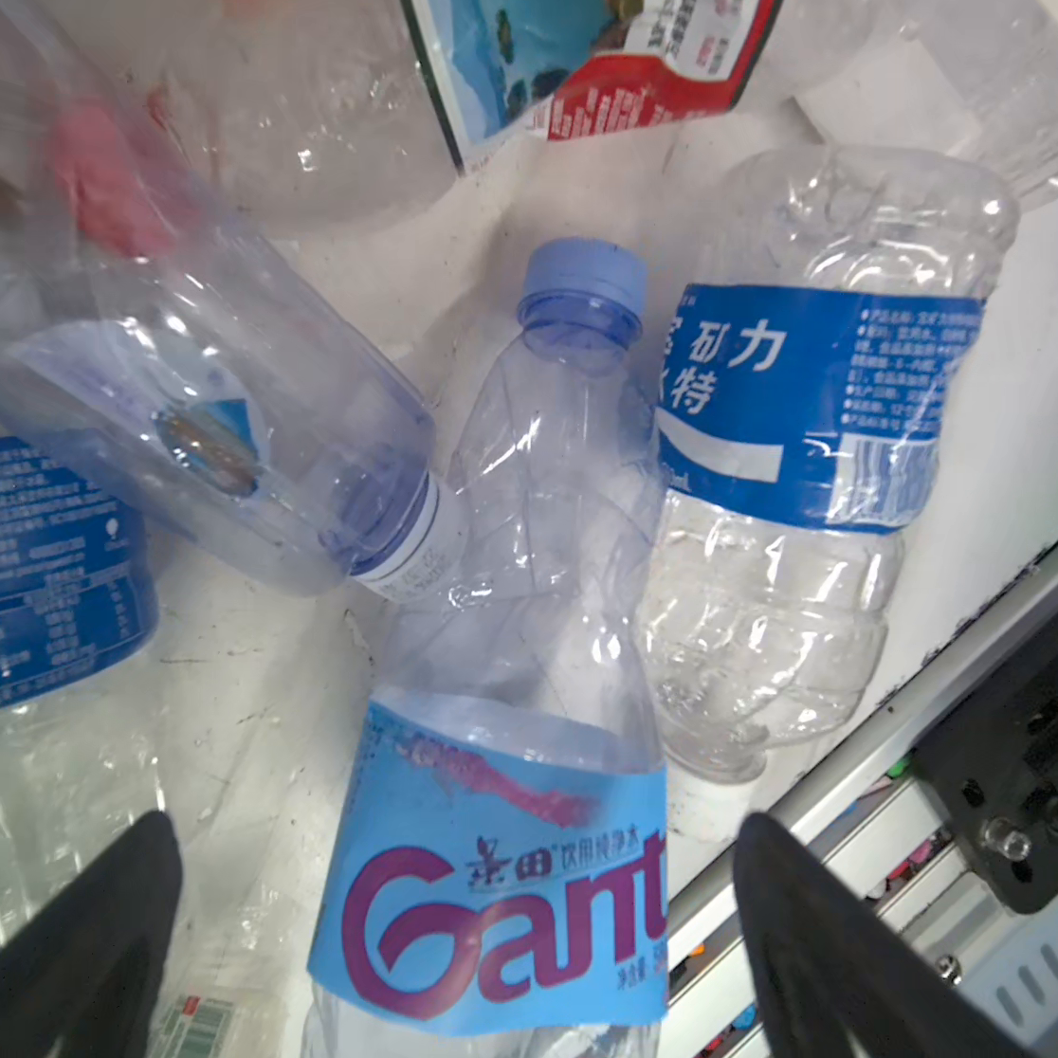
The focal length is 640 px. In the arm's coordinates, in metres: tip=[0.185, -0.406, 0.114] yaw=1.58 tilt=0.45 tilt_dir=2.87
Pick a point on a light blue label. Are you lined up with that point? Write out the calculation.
Light blue label: pixel (496, 910)
Going straight down, the gripper lands at: (439, 775)
Error right in the image ≈ 0.010 m
Error up in the image ≈ -0.021 m
Image right, in the arm's axes = (cos(yaw), sin(yaw)) = (cos(1.58), sin(1.58)) = (-0.009, 1.000)
Image up, in the arm's axes = (-sin(yaw), cos(yaw)) = (-1.000, -0.009)
Move = error right * image right + error up * image up = 0.010 * (-0.009, 1.000) + (-0.021) * (-1.000, -0.009) = (0.021, 0.010) m
Goal = tip + move = (0.185, -0.406) + (0.021, 0.010) = (0.206, -0.396) m
Length of the move = sqrt(0.021^2 + 0.010^2) = 0.023 m
Lined up (within 0.02 m)? 0.023 >= 0.02, so no
